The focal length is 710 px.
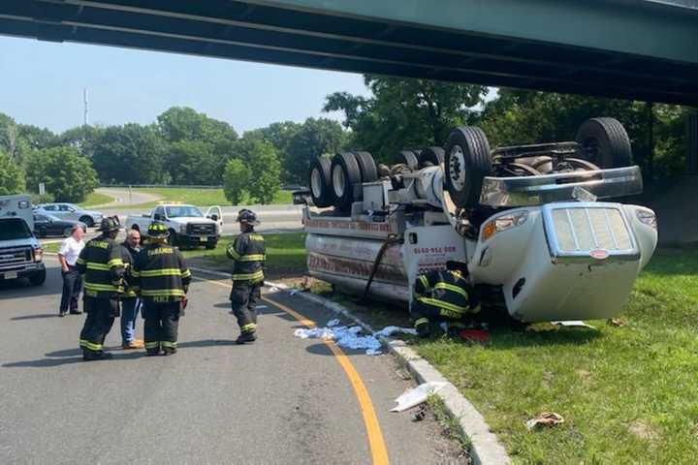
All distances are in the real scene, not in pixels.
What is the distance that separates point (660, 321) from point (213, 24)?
1289 cm

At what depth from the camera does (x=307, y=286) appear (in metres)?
14.9

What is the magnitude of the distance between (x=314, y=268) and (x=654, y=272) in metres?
6.46

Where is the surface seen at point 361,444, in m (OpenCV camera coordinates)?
(0.09, 1.65, 5.56)

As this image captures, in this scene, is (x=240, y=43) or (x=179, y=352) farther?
(x=240, y=43)

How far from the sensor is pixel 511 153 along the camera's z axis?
32.4 ft

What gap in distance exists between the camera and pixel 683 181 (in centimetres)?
2925

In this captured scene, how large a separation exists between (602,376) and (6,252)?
14.5 metres

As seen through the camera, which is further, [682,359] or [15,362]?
[15,362]

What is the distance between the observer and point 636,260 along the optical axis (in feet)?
26.4

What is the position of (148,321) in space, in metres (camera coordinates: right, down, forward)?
(-2.49, 1.10, 8.89)

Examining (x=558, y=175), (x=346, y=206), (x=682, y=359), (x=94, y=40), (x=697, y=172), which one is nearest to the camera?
(x=682, y=359)

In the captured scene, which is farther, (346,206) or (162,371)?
(346,206)

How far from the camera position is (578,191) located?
858 cm

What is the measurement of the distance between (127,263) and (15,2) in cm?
952

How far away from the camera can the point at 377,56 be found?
21.7 metres

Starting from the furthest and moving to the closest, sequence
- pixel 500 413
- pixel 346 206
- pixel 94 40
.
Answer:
pixel 94 40
pixel 346 206
pixel 500 413

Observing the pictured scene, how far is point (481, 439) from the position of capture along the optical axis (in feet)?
17.2

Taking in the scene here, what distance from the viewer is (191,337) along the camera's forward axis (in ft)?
33.4

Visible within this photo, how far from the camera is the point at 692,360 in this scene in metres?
7.20

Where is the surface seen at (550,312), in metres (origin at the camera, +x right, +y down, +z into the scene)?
(2.40, 0.95, 8.52)

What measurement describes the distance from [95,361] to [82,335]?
0.36m

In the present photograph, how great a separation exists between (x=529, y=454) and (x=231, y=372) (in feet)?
13.1
